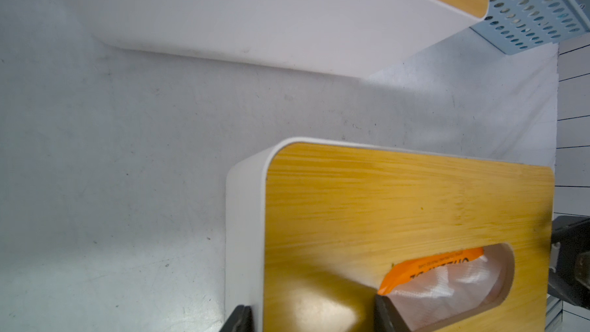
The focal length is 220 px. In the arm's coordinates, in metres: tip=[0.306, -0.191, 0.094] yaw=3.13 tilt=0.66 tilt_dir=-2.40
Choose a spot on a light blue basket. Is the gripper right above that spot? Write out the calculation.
Light blue basket: pixel (530, 18)
Where the gripper would land: (298, 313)
Gap right in the image ≈ 0.313 m
Gap up in the image ≈ 0.226 m
Image right, in the arm's axes = (cos(yaw), sin(yaw)) = (cos(3.13), sin(3.13)) = (-1.000, 0.012)
Image up, in the arm's axes = (-sin(yaw), cos(yaw)) = (-0.012, -1.000)
Move = gap right · image right + gap up · image up = 0.313 · (-1.000, 0.012) + 0.226 · (-0.012, -1.000) = (-0.316, -0.222) m
Goal = tip + move = (0.306, -0.191) + (-0.316, -0.222) = (-0.010, -0.413) m
Length of the move = √((-0.316)² + (-0.222)²) = 0.386 m
Lined up (within 0.02 m)? 0.386 ≥ 0.02, so no
